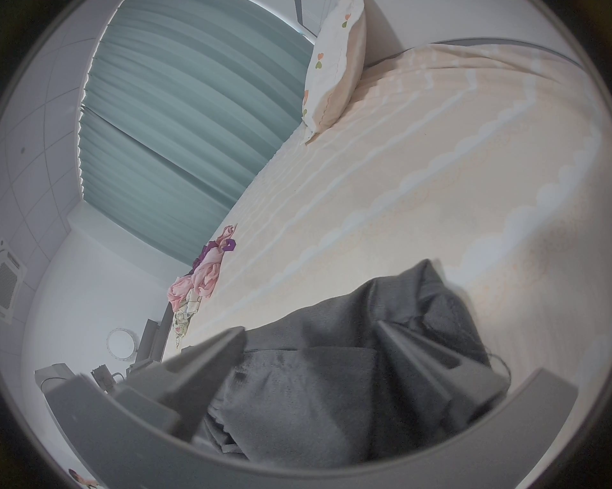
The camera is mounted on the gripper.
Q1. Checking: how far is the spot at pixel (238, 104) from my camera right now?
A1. About 1.000 meters

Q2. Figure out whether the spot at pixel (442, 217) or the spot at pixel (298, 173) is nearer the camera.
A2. The spot at pixel (442, 217)

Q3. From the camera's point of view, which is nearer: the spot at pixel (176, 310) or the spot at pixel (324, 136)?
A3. The spot at pixel (324, 136)

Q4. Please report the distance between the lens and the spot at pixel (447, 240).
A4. About 0.075 meters

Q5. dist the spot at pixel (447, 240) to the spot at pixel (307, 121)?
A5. About 0.463 meters

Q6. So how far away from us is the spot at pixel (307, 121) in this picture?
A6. About 0.388 meters

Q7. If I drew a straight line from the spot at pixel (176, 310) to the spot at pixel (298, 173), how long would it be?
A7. About 0.670 meters

